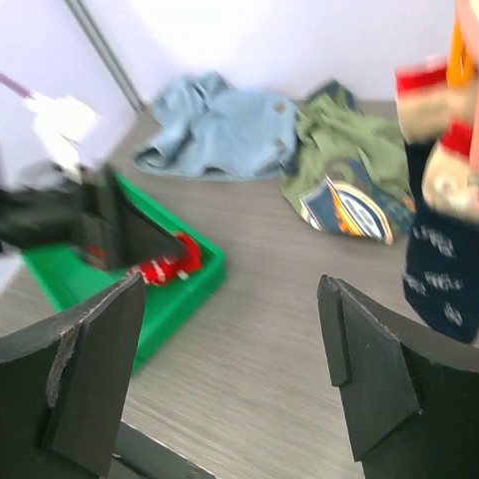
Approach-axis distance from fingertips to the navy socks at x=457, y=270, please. 3.5 inches.
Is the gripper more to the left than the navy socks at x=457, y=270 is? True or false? True.
